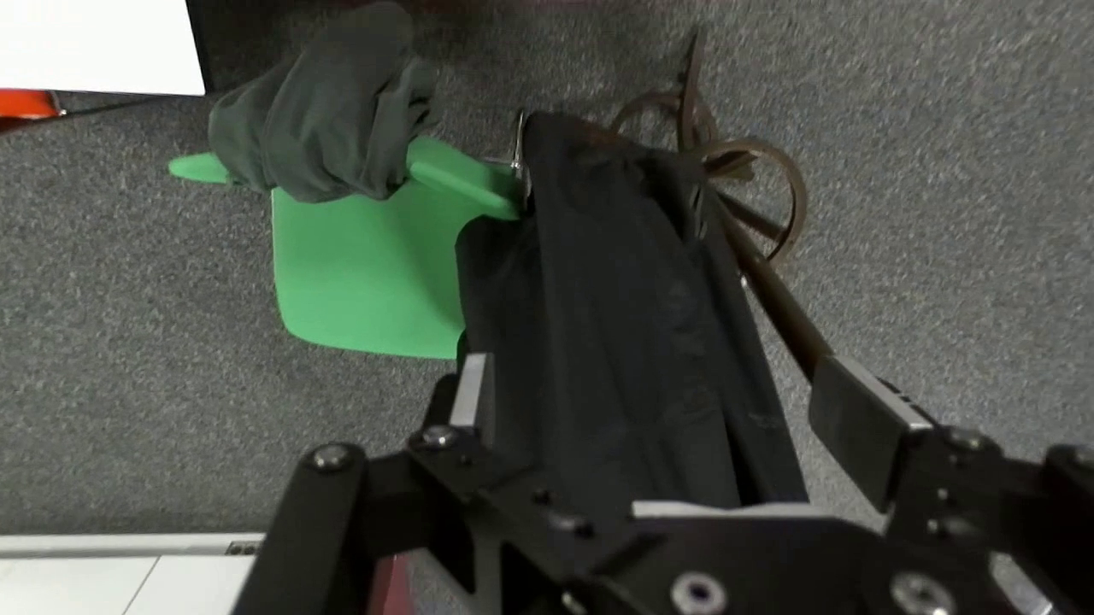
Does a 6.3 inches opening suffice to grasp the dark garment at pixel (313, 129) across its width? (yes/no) No
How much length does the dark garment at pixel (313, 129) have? 0.289 metres
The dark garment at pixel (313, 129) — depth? 0.711 metres
